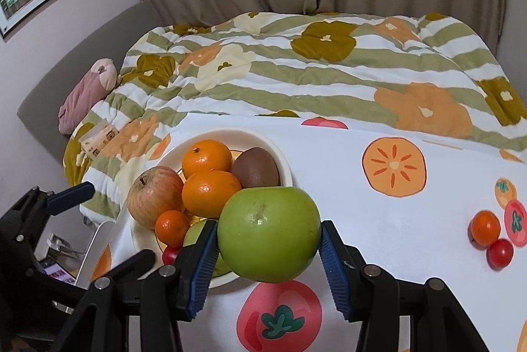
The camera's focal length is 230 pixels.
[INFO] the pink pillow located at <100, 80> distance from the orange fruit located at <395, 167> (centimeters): 108
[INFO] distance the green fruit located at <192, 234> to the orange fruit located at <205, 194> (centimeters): 4
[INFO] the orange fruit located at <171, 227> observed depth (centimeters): 20
